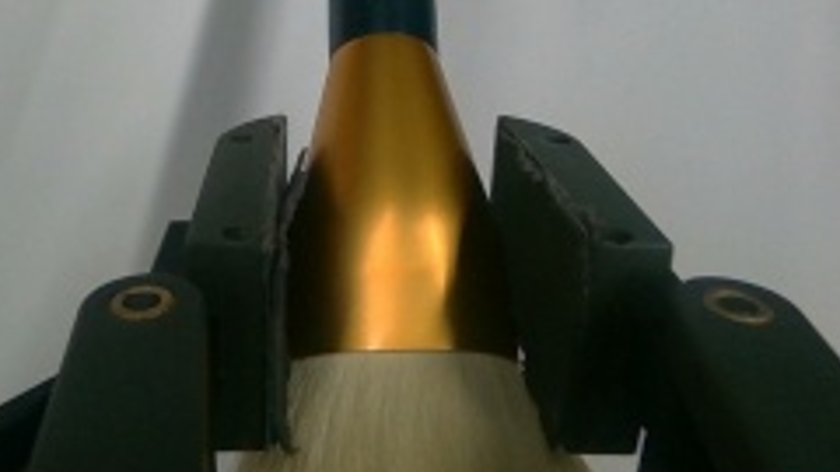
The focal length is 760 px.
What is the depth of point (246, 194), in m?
0.075
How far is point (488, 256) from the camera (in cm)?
8.2
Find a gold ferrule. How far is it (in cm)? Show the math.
Position in the image: (393, 246)
Edge pixels: (302, 195), (484, 195)
Size in the image = 484 − 302 = 182 px
Real size ≈ 2.1 cm
Depth = focal length × real size ÷ size in the image = 760 × 2.1 ÷ 182 = 8.8 cm
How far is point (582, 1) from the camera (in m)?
0.211
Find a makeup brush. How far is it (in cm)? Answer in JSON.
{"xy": [421, 470], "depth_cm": 6.4}
